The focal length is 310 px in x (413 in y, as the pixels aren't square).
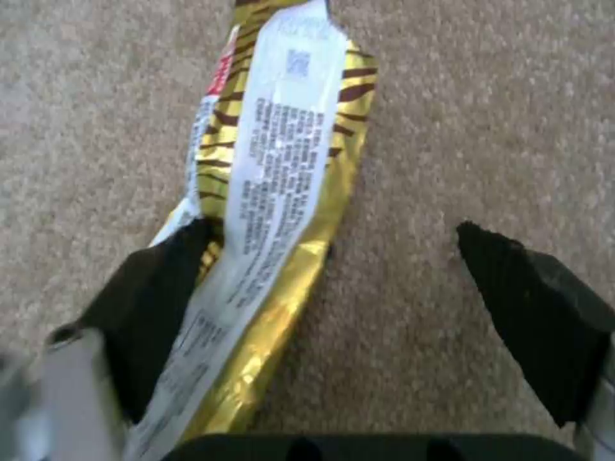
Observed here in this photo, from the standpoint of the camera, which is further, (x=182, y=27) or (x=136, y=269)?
(x=182, y=27)

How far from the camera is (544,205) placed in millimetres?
128

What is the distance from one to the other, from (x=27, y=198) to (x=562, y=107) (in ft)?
0.821

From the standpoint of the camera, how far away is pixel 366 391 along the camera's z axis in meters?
0.125

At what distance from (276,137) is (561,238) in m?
0.118

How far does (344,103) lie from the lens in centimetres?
11.7

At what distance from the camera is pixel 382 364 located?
12.6 cm

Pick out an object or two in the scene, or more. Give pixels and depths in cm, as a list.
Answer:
- wrapper [275,185]: 11.8 cm

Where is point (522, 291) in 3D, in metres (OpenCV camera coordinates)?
(0.063, 0.013, 0.091)

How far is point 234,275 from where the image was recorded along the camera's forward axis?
0.117 meters

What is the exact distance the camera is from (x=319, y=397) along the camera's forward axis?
0.127 meters

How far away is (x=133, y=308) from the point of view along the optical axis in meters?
0.079

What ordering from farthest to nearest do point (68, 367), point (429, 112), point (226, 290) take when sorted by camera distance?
point (429, 112)
point (226, 290)
point (68, 367)

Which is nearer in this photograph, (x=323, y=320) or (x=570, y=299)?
(x=570, y=299)

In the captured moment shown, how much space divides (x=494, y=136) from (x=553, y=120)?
0.025 meters

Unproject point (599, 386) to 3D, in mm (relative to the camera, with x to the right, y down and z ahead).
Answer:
(66, 26, 70)

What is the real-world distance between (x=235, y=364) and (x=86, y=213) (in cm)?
9.8

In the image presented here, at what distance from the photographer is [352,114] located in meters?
0.117
